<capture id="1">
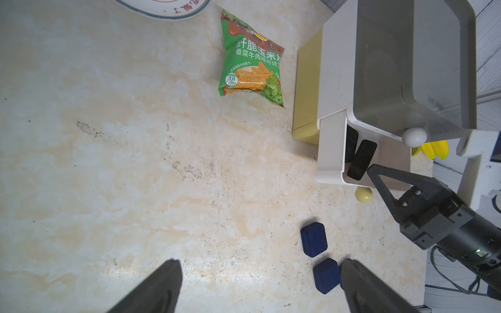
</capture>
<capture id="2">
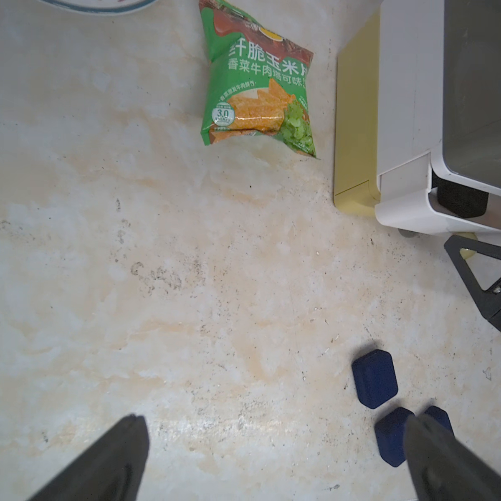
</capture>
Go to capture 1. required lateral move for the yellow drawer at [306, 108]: right
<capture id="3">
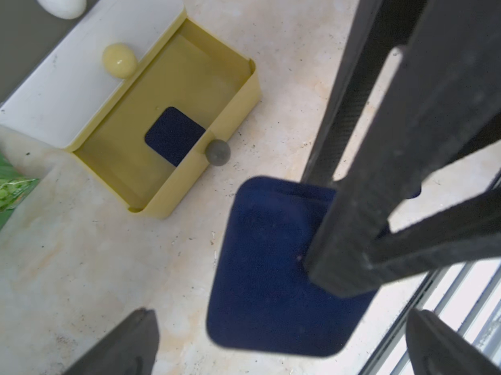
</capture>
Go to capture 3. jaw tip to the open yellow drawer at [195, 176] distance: 9.6 inches
